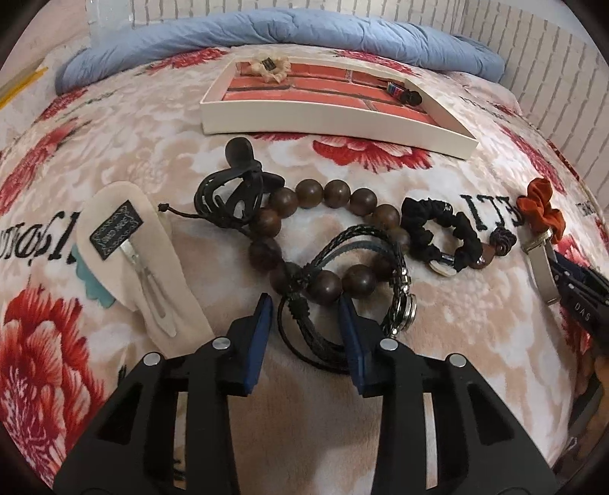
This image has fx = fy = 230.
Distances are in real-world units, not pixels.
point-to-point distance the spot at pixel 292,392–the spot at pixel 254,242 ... 8 cm
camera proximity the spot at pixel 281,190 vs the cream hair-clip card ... The cream hair-clip card
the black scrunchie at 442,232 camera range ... 16 cm
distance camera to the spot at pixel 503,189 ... 22 cm
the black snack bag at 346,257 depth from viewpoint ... Not in this picture
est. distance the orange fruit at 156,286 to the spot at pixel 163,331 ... No orange fruit visible
